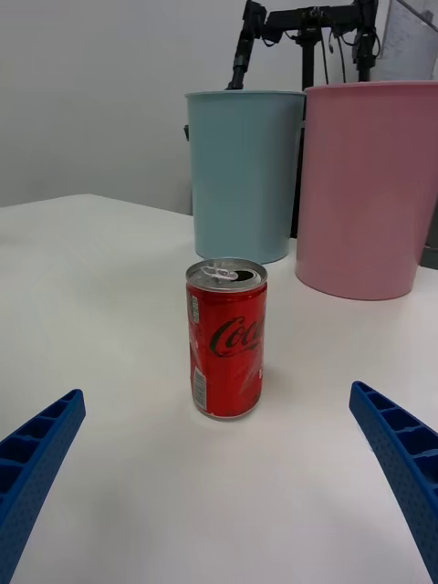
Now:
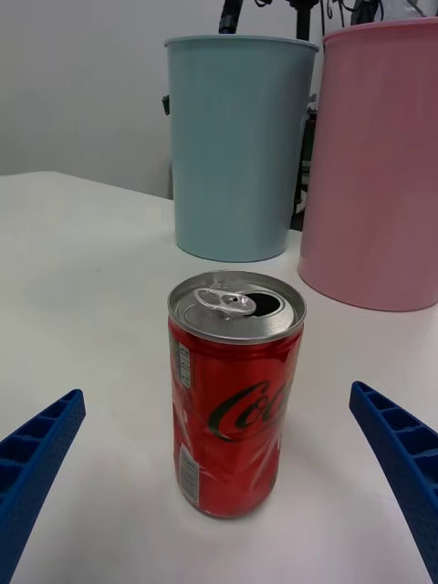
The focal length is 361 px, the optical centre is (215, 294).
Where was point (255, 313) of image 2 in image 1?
[237, 279]
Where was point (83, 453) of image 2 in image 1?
[130, 385]
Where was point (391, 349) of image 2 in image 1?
[361, 327]
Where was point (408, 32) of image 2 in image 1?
[359, 92]
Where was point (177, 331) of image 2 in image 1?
[190, 288]
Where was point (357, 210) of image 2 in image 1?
[334, 220]
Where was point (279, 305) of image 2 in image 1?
[253, 276]
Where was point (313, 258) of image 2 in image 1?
[305, 259]
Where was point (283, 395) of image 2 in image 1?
[255, 330]
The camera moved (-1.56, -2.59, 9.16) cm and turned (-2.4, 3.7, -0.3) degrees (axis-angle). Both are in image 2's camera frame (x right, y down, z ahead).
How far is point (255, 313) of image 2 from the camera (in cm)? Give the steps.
Match in image 1: (237, 279)
Lens distortion: small
Without the rotation = (237, 279) rotated by (2.4, -3.7, 0.3) degrees = (214, 264)
Disparity in y = 264 − 313 = -49 px
Pixels from centre = 264 − 294 = -30 px
Depth = (focal length × move down − pixels from centre × move ahead) ÷ disparity = (361 × (-2.59) − (-30) × 9.16) ÷ (-49) = (-934.99 − (-274.8)) ÷ (-49) = -660.19 ÷ (-49) = 13.5 cm
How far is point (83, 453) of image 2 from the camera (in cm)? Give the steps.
Match in image 1: (130, 385)
Lens distortion: small
Without the rotation = (130, 385) rotated by (2.4, -3.7, 0.3) degrees = (105, 370)
Disparity in y = 370 − 453 = -83 px
Pixels from centre = 370 − 294 = 76 px
Depth = (focal length × move down − pixels from centre × move ahead) ÷ disparity = (361 × (-2.59) − 76 × 9.16) ÷ (-83) = (-934.99 − 696.16) ÷ (-83) = -1631.15 ÷ (-83) = 19.7 cm
